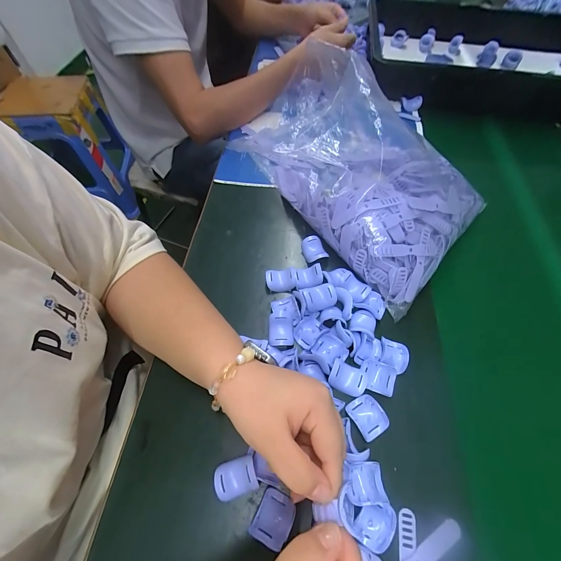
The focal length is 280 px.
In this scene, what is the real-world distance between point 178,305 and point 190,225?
0.695 metres

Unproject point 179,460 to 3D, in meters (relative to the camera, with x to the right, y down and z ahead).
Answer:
(-0.101, 0.179, 0.278)

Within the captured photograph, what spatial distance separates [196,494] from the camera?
268 millimetres

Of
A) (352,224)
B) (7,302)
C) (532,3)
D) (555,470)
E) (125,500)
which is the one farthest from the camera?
(532,3)

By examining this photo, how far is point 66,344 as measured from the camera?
0.709ft

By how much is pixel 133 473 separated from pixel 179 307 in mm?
165

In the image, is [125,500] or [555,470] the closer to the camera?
[125,500]

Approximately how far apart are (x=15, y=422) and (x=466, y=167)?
954mm

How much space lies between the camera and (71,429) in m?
0.211

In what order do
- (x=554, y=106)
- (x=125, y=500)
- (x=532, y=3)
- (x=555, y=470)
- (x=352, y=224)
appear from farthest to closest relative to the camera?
1. (x=532, y=3)
2. (x=554, y=106)
3. (x=555, y=470)
4. (x=352, y=224)
5. (x=125, y=500)

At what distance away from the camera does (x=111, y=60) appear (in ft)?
1.855

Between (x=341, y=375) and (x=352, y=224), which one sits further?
(x=352, y=224)

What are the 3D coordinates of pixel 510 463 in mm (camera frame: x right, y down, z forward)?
(389, 310, 473)

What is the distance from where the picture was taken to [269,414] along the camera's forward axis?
0.657ft

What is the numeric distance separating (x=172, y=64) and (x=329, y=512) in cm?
64.4

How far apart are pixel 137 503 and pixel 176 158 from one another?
2.360ft

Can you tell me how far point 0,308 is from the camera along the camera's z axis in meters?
0.182

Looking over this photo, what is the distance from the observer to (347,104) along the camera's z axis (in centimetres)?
53.7

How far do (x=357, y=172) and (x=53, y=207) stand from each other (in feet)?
1.352

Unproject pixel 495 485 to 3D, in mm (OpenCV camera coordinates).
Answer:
(370, 352, 480)

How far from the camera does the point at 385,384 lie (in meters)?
0.303

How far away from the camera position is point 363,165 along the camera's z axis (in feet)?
1.537

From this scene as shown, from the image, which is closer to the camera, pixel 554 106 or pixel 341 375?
pixel 341 375
